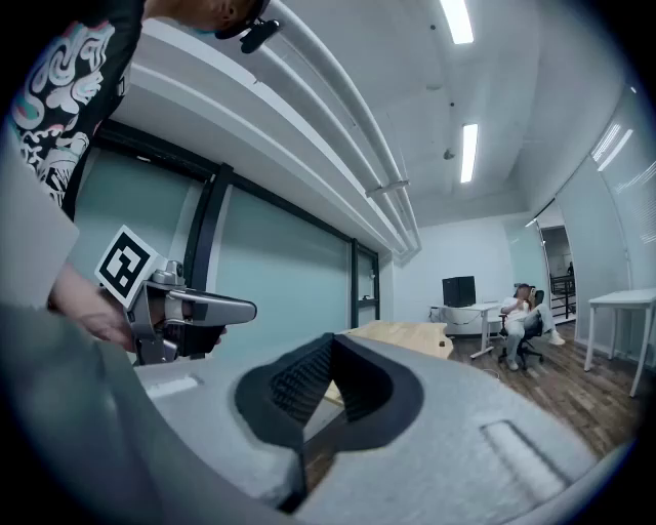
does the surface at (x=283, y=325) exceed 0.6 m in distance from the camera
yes
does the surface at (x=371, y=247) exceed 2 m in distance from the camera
yes
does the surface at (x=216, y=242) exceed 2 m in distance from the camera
no
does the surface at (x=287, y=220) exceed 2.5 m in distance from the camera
no
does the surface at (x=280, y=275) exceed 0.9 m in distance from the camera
yes
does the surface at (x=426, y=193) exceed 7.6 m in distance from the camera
no
